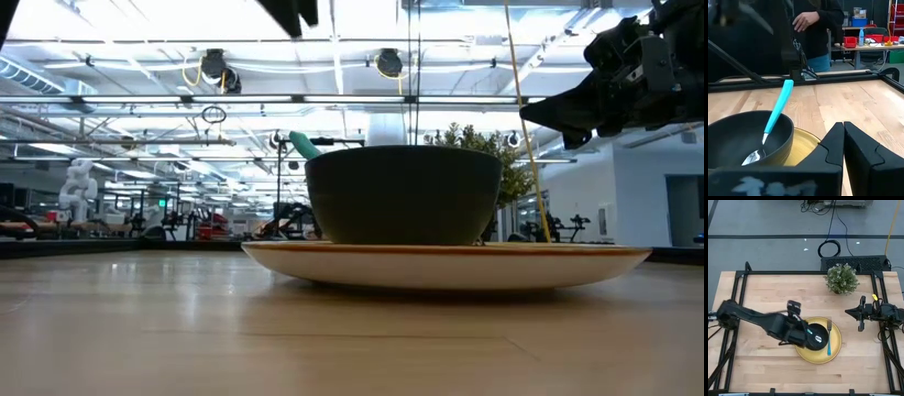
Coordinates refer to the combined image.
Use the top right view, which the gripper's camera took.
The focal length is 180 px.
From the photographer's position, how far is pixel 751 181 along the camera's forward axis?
37 millimetres

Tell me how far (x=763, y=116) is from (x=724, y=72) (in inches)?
24.35

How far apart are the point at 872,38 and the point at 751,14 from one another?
2437 millimetres

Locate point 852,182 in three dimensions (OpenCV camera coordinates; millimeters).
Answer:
(22, 39, 79)

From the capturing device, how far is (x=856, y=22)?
3597 mm

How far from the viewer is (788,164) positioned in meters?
0.319

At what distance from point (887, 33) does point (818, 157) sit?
3.178 meters

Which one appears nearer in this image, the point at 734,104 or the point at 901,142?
the point at 901,142

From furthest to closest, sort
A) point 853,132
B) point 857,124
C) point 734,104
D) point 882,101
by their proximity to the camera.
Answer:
point 734,104 → point 882,101 → point 857,124 → point 853,132

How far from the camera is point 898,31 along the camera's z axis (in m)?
3.513

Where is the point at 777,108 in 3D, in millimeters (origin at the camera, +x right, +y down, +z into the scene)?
(-50, 19, 328)

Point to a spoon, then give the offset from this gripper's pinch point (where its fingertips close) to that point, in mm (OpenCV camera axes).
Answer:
[775,117], offset (-77, 16, 215)

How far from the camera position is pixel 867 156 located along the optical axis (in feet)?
0.200

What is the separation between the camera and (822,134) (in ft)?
1.321

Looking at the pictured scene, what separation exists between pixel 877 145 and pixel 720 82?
79.2 centimetres

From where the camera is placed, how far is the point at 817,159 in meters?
0.061

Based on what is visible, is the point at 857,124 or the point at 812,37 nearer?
the point at 857,124

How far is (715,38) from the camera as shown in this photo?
774 millimetres
